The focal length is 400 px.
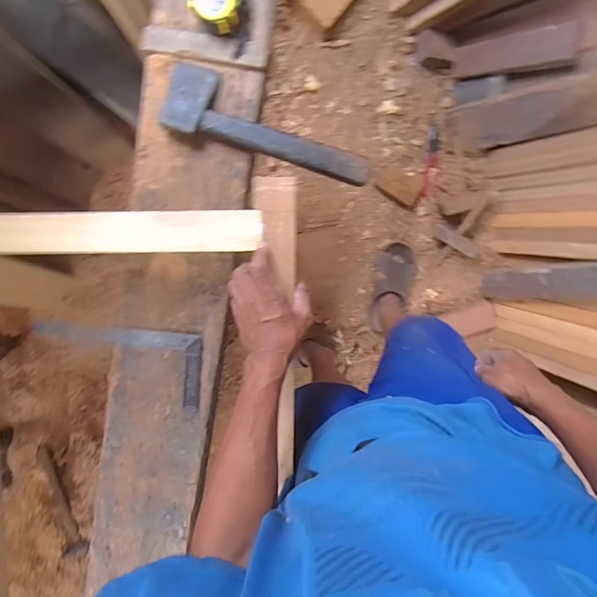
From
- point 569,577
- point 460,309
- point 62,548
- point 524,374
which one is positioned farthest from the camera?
point 460,309

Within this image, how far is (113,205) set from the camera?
105.0 centimetres

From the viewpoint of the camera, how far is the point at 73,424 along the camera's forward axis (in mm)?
997

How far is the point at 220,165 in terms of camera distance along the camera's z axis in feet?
2.048

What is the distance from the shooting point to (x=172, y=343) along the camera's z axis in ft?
2.147

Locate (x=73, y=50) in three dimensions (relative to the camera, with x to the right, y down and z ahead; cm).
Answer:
(-46.2, -50.8, 77.0)

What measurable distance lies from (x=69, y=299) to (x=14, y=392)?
0.265m

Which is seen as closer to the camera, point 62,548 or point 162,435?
point 162,435

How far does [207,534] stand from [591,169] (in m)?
1.055

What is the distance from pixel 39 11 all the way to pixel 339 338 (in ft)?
3.468

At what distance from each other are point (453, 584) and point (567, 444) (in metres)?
0.340

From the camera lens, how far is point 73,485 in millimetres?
965

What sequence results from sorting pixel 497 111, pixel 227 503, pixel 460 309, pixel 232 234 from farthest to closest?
pixel 460 309
pixel 497 111
pixel 232 234
pixel 227 503

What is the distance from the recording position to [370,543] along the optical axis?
10.92 inches

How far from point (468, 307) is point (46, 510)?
127.7 cm

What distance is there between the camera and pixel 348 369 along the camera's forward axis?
128.0 centimetres

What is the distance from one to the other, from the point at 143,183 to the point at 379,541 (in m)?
0.577

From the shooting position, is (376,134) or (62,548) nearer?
(62,548)

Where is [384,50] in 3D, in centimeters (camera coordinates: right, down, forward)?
(22.3, -66.3, 109.1)

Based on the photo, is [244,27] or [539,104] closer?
[244,27]

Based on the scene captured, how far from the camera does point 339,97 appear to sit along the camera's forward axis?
113.0cm

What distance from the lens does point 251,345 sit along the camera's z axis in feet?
1.692

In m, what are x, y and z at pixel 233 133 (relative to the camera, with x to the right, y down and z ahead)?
(-0.101, -0.253, 0.605)
